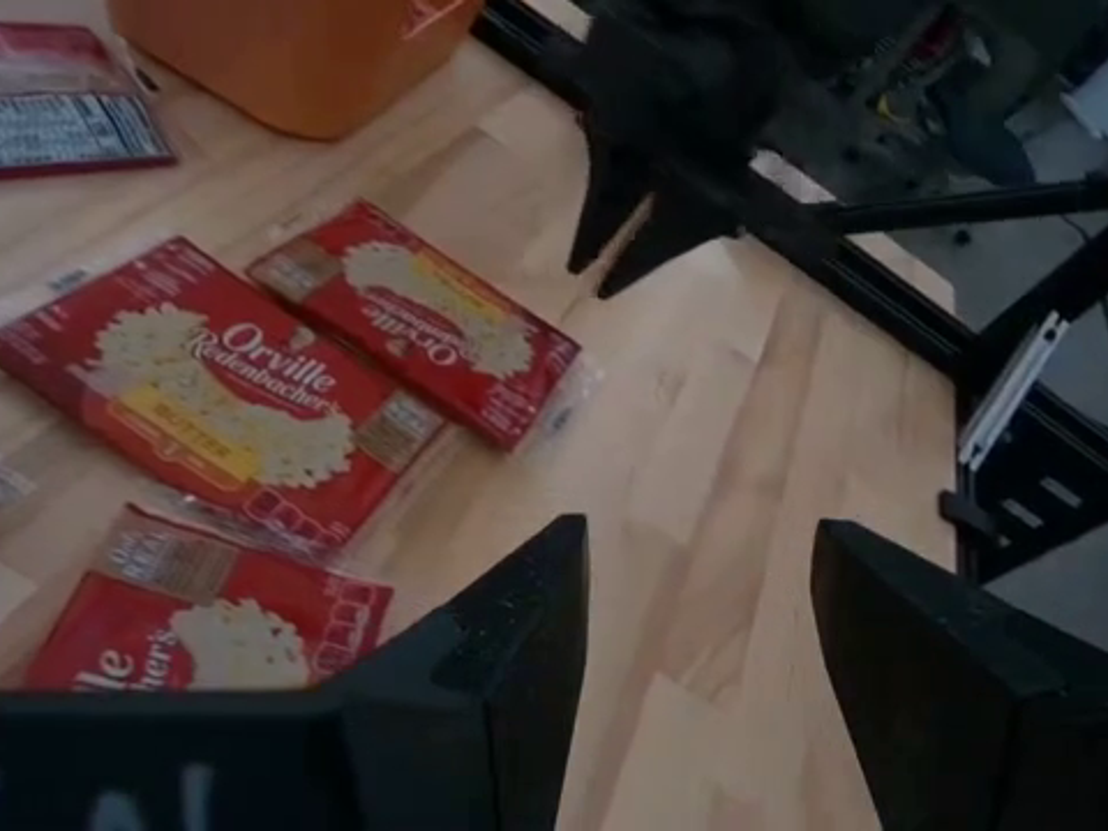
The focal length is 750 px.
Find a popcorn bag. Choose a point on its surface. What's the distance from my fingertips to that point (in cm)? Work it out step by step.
Where the fingertips would meet: at (709, 553), depth ≈ 11.0 cm
Popcorn bag: at (243, 407), depth ≈ 33.3 cm
Ahead = object depth − fingertip depth = 33.3 − 11.0 = 22.3 cm
Right of the fingertips ≈ -18.8 cm
Down from the fingertips ≈ -2.6 cm
Straight-line distance = √(ahead² + right² + down²) = √(22.3² + (-18.8)² + (-2.6)²) = 29.3 cm
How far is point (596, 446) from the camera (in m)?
0.440
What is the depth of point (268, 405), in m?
0.340
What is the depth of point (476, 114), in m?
0.576
